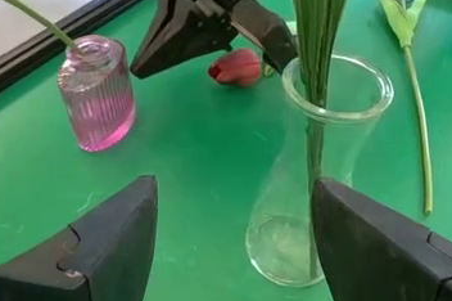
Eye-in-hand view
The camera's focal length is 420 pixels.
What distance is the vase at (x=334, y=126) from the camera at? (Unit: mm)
170 millimeters
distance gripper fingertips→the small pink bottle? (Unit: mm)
225 millimeters
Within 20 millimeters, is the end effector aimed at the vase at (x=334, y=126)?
no
